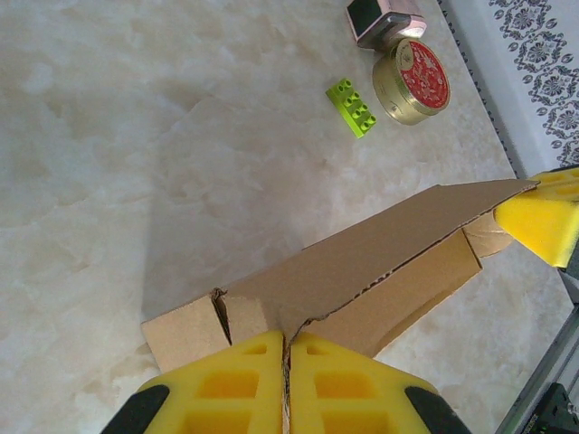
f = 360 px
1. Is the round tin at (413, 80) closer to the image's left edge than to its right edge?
no
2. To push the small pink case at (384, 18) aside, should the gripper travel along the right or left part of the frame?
right
